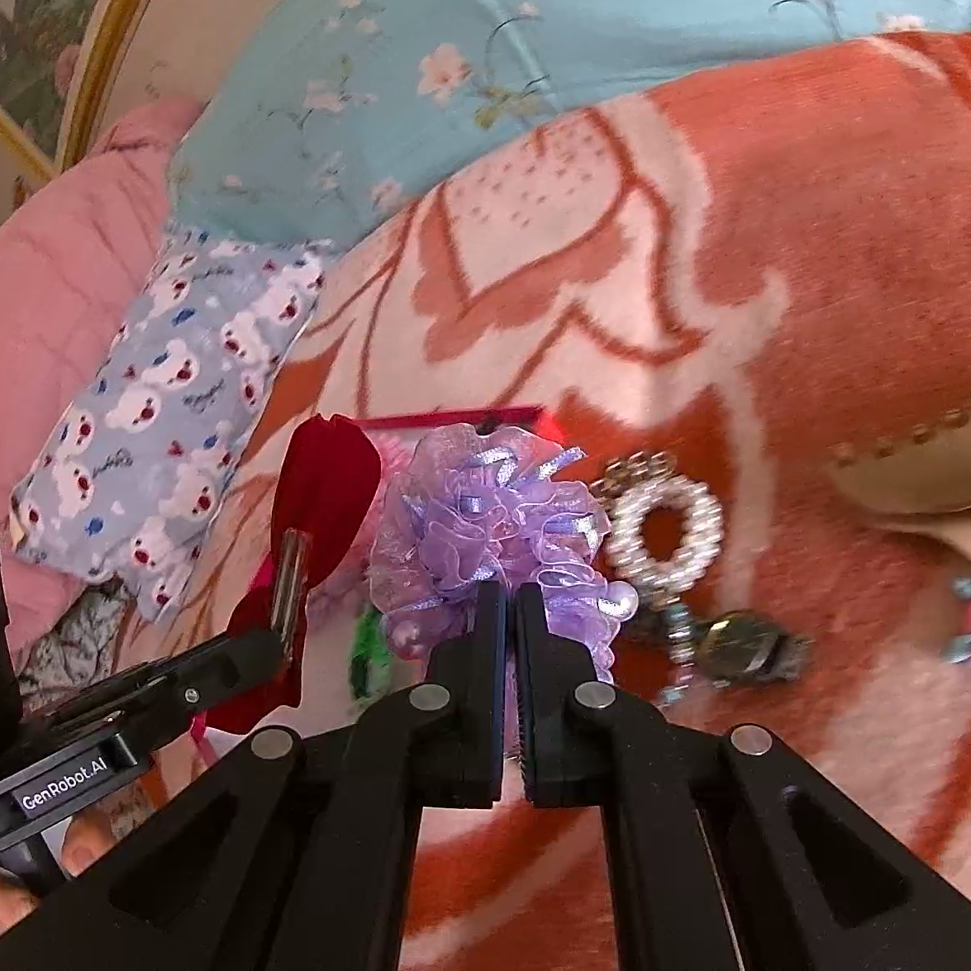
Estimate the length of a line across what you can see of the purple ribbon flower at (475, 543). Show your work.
True size ≈ 6.4 cm
Edge pixels: (375, 533), (596, 557)
Apparent size = √((596 − 375)² + (557 − 533)²) = 222 px
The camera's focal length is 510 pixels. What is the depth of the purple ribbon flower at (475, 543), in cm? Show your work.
Depth = focal length × true size / apparent size = 510 × 6.4 / 222 = 14.7 cm
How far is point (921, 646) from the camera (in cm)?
11.6
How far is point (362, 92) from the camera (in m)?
0.426
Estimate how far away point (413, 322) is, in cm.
47.0
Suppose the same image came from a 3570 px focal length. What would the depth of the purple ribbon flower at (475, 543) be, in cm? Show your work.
Depth = focal length × true size / apparent size = 3570 × 6.4 / 222 = 102.9 cm
